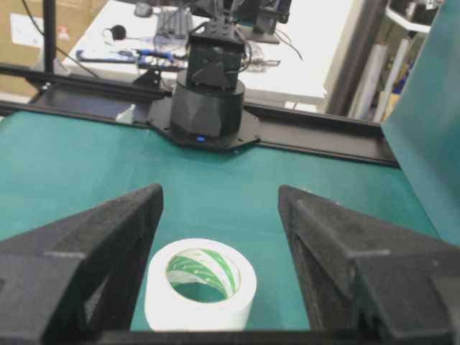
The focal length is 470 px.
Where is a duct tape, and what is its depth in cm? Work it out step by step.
Location: (201, 305)
Edges: (146, 284), (256, 284)
Span in the image = 256 - 146 = 110 px
Actual span ≈ 10.4 cm
Distance = focal length · actual span / span in the image = 470 · 10.4 / 110 = 44.4 cm
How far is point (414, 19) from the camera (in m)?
2.379
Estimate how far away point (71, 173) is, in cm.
65.1
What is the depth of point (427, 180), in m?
0.747
